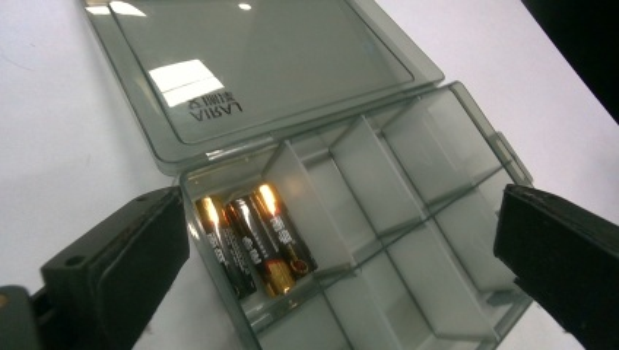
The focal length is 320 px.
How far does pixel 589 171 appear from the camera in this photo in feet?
1.055

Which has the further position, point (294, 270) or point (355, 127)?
point (355, 127)

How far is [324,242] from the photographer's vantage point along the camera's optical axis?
0.471 ft

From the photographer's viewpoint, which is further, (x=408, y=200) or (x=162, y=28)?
(x=162, y=28)

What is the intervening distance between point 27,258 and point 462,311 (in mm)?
192

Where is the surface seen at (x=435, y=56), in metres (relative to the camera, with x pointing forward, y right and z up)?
(0.291, 0.116, 0.110)

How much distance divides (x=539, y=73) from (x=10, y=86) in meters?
0.465

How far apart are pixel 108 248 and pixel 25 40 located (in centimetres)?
16.3

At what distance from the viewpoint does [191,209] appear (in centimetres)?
11.3

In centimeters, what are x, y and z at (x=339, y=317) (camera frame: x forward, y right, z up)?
(15.8, 1.5, -7.1)

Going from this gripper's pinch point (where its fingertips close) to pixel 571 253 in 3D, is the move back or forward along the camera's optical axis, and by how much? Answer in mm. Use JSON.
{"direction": "back", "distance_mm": 48}

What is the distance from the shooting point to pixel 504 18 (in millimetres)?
384

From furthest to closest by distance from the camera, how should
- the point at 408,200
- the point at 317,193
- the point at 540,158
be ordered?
the point at 540,158, the point at 408,200, the point at 317,193

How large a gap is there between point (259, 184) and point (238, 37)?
0.104 meters

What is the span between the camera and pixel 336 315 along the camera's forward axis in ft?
0.524

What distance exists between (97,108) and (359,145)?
0.135 metres

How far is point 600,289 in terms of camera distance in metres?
0.061

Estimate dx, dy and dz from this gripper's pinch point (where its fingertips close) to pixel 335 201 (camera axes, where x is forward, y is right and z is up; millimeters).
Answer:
(74, 5, -8)

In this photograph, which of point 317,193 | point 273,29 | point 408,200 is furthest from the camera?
point 273,29

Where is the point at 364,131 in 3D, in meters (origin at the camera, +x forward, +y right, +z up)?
(0.169, 0.029, 0.023)

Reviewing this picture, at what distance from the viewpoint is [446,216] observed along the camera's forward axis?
20.4 cm

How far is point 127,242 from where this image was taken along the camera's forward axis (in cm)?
6.1

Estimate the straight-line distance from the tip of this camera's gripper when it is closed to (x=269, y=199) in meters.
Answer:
0.053

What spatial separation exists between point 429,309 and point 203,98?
0.173m

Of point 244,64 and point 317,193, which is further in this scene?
point 244,64

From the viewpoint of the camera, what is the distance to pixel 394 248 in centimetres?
18.1

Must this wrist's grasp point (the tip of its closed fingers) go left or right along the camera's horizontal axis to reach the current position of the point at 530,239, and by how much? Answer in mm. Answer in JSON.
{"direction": "right", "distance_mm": 43}
